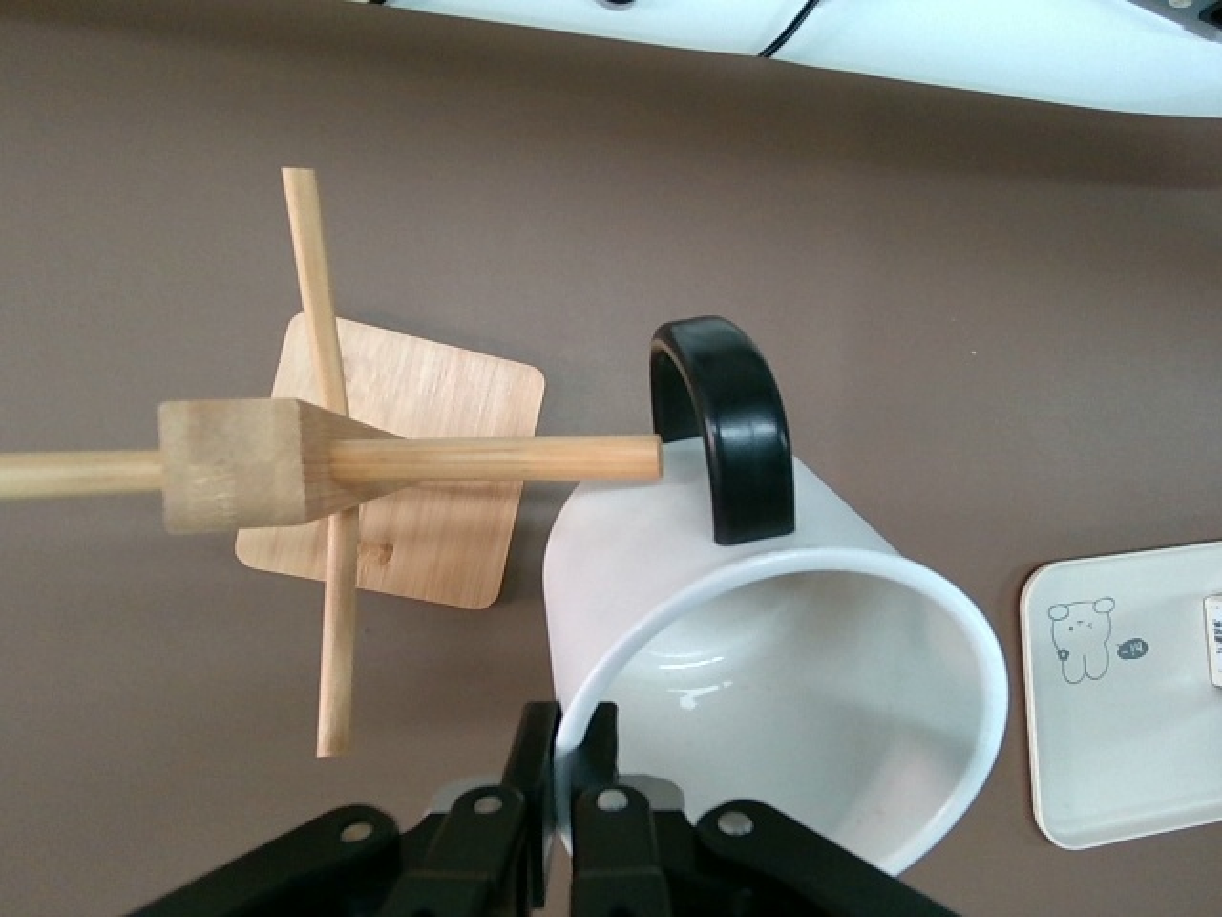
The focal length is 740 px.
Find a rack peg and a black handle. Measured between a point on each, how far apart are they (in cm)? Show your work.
Rack peg: at (497, 461), depth ≈ 16.3 cm
Black handle: at (736, 432), depth ≈ 13.6 cm
Offset in the image plane ≈ 4.8 cm
Depth offset = 16.3 - 13.6 = 2.7 cm
Straight-line distance = sqrt(offset in the image plane^2 + depth offset^2) = sqrt(4.8^2 + 2.7^2) = 5.5 cm
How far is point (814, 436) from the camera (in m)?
0.522
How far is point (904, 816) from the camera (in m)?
0.164
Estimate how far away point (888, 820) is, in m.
0.166
